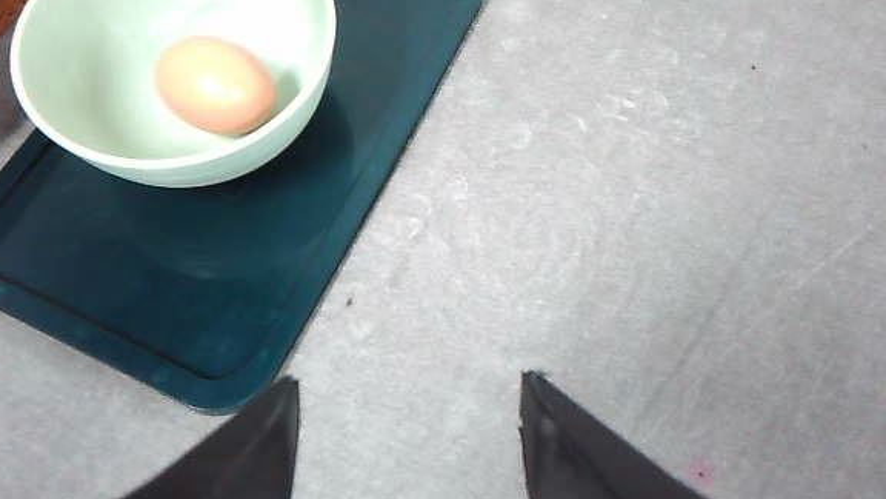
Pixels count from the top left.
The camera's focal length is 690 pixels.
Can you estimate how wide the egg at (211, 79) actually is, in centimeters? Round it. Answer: 6 cm
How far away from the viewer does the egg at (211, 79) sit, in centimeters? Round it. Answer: 31 cm
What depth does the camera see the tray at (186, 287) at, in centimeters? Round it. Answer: 31 cm
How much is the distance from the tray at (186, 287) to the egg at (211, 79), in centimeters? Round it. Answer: 9 cm
